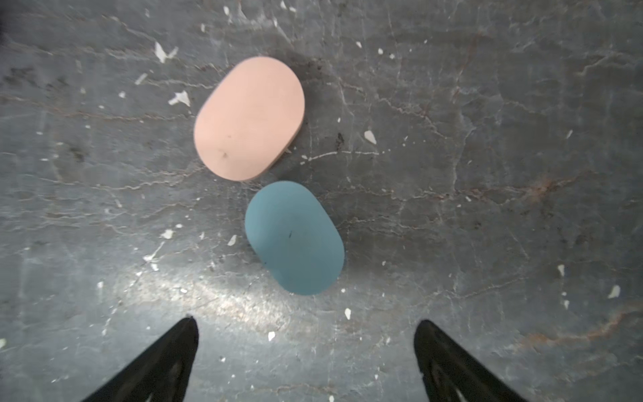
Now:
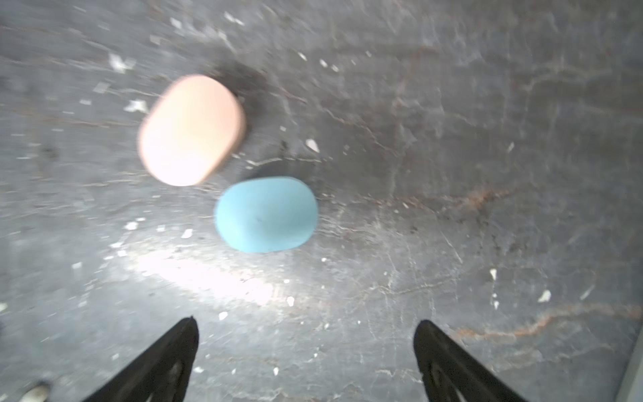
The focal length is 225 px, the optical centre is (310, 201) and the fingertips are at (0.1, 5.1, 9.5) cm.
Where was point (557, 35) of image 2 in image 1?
[604, 22]
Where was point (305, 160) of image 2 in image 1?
[362, 153]
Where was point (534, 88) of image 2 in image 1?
[588, 74]
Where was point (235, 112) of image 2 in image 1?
[302, 96]
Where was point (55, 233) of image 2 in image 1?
[76, 247]
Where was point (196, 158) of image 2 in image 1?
[257, 147]
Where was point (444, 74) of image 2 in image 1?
[501, 61]
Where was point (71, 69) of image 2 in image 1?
[107, 59]
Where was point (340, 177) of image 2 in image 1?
[400, 170]
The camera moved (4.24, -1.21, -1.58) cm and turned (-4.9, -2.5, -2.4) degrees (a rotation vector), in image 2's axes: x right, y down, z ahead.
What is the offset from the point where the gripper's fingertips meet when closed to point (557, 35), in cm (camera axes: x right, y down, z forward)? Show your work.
Match in image 1: (604, 22)
Lens distortion: small
With the camera's turn undone = (604, 22) rotated by (4.9, 2.5, 2.4) degrees = (666, -10)
Shift in x = 666 - 557 = 109 px
Pixels from centre = 666 - 310 = 356 px
Depth = (focal length · move right - pixels from centre · move ahead) / shift = (225 · 4.24 - 356 · (-1.58)) / 109 = (954 - (-562.48)) / 109 = 1516.48 / 109 = 13.9 cm
Right of the camera ≈ 15.3 cm
Down from the camera ≈ -9.6 cm
Offset = (right, down, depth) - fingertips = (15.3, -9.6, 13.9) - (0.1, 5.1, 9.5) = (15.2, -14.7, 4.4) cm
Between the fingers? no
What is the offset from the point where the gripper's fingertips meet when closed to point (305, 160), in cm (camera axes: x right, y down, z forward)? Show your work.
Match in image 1: (362, 153)
Lens distortion: small
With the camera's turn undone = (362, 153) rotated by (4.9, 2.5, 2.4) degrees = (376, 134)
Shift in x = 376 - 305 = 71 px
Pixels from centre = 376 - 310 = 66 px
Depth = (focal length · move right - pixels from centre · move ahead) / shift = (225 · 4.24 - 66 · (-1.58)) / 71 = (954 - (-104.28)) / 71 = 1058.28 / 71 = 14.9 cm
Right of the camera ≈ -0.3 cm
Down from the camera ≈ -2.5 cm
Offset = (right, down, depth) - fingertips = (-0.3, -2.5, 14.9) - (0.1, 5.1, 9.5) = (-0.4, -7.6, 5.4) cm
Between the fingers? no
